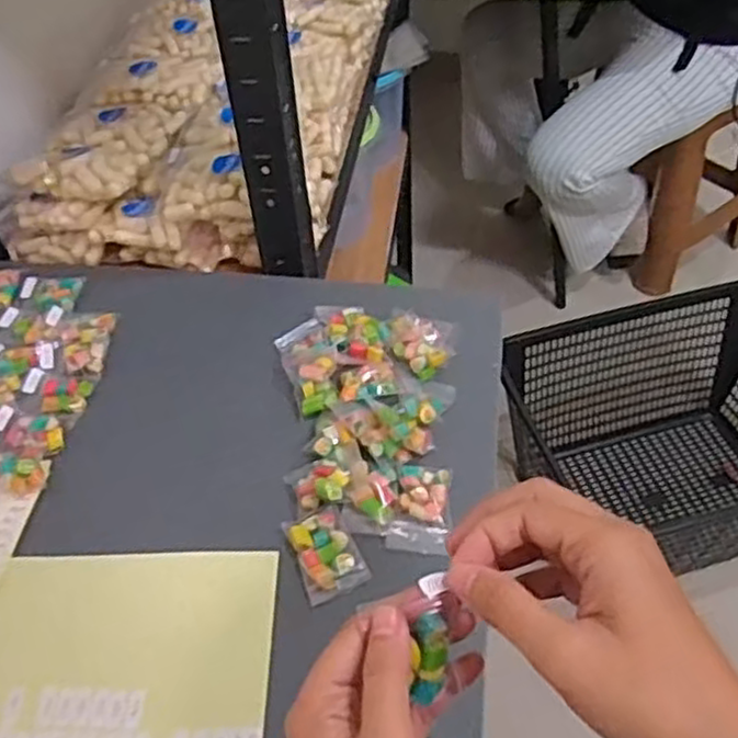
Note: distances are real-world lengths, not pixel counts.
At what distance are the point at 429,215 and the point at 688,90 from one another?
2.925 ft

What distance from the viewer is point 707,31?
1.532m

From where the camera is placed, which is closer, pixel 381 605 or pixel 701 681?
pixel 701 681

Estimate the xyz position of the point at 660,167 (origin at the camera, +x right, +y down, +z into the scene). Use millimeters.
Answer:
(686, -474, 1826)

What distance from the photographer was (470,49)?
1.993 meters

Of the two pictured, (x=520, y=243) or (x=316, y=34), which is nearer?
(x=316, y=34)

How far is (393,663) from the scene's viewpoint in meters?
0.285

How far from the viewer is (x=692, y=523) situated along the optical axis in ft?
5.068

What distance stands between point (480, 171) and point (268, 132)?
5.560 ft

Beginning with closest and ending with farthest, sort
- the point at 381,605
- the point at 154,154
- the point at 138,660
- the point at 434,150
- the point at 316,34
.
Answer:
the point at 381,605 → the point at 138,660 → the point at 154,154 → the point at 316,34 → the point at 434,150

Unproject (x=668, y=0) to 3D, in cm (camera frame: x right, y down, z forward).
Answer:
(60.1, -74.0, 155.1)

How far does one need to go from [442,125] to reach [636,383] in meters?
0.934

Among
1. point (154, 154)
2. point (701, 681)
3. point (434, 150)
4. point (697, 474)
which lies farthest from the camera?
point (434, 150)

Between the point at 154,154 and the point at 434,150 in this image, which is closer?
the point at 154,154

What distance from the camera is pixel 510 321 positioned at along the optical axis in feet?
6.503

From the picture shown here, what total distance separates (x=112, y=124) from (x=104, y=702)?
1.749ft

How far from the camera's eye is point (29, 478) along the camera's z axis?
1.673 ft

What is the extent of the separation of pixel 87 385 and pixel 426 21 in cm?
170.8

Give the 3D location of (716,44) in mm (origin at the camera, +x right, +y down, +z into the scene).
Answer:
(679, -634, 1509)

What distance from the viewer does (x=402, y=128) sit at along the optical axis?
59.76 inches

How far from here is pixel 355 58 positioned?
3.011 feet

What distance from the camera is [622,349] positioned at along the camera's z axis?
161.9 centimetres

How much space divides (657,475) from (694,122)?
726mm
